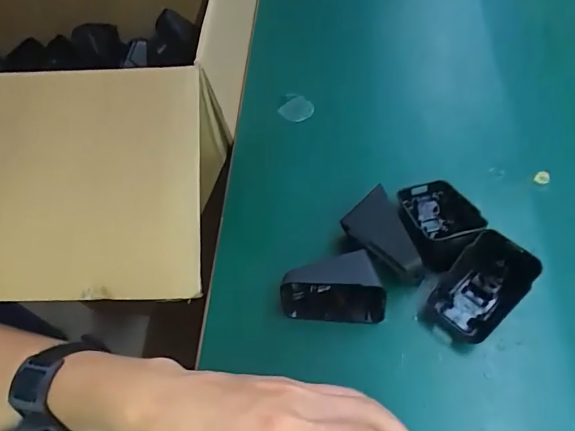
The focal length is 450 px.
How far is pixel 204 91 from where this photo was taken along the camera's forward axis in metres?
0.38

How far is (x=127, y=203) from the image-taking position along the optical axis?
44.3 centimetres

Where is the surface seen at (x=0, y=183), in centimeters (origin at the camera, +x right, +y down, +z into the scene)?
(-26.6, -3.0, 41.9)

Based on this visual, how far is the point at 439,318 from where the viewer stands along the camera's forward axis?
1.016 feet

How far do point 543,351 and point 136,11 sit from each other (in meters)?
1.06

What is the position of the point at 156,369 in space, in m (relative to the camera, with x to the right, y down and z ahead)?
(-0.079, 0.094, 0.274)

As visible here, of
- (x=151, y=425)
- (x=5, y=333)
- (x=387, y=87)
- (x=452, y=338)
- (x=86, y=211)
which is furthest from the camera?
(x=387, y=87)

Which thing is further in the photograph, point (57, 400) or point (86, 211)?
point (86, 211)

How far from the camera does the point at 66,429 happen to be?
291 millimetres

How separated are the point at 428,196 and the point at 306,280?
131mm

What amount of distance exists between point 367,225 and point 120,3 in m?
0.95

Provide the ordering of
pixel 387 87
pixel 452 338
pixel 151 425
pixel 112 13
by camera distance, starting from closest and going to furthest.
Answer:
pixel 151 425 < pixel 452 338 < pixel 387 87 < pixel 112 13

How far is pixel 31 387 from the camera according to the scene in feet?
0.95

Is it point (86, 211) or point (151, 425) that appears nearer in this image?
point (151, 425)

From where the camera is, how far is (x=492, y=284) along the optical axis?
30.9 centimetres

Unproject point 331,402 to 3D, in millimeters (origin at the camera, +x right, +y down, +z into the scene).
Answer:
(24, 102, 246)

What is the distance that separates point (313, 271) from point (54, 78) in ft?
0.83

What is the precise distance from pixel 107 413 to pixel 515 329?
260mm

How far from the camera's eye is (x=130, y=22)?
1075 mm

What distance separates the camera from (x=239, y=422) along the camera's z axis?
9.07 inches

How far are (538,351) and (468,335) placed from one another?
0.04 m

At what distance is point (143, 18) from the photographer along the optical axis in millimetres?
1069
